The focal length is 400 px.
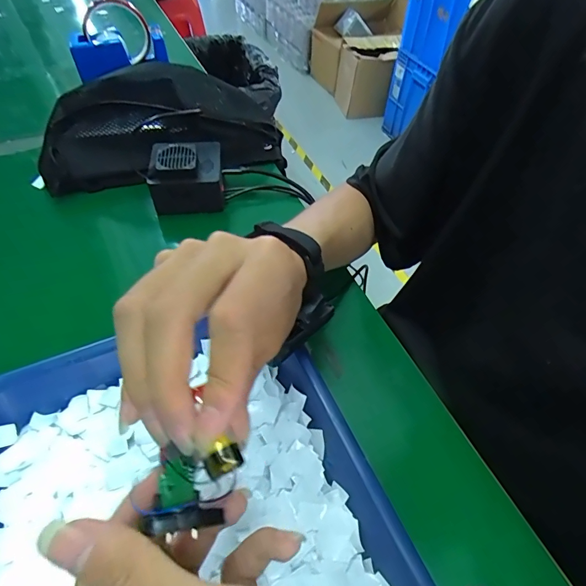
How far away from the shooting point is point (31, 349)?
0.558 m

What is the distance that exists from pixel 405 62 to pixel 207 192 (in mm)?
1726

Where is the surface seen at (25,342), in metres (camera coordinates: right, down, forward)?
(-0.373, 0.069, 0.552)

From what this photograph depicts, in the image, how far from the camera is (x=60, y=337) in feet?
1.880

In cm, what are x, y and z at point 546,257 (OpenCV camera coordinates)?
(14.6, -2.0, 22.9)

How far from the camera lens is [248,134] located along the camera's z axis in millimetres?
501

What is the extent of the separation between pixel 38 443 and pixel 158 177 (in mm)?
266

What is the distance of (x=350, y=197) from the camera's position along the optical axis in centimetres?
38.4

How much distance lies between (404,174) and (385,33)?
2.372 metres

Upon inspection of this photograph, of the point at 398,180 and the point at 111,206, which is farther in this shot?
the point at 111,206

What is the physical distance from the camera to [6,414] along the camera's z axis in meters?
0.293

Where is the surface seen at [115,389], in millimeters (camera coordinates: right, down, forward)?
(-140, 76, 312)

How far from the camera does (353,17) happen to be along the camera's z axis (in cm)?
217.6

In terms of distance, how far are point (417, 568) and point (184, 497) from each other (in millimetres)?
159

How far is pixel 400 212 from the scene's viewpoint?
0.352 meters

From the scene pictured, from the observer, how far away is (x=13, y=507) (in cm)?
25.9

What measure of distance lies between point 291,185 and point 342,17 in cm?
222.5

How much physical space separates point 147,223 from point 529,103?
17.96 inches

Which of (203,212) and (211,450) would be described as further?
(203,212)

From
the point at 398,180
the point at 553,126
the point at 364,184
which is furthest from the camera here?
the point at 364,184

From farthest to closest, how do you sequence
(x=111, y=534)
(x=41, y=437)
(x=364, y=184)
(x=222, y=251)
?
(x=364, y=184) > (x=41, y=437) > (x=222, y=251) > (x=111, y=534)

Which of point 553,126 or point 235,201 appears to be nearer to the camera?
point 553,126

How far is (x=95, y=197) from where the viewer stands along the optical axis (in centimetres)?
48.0
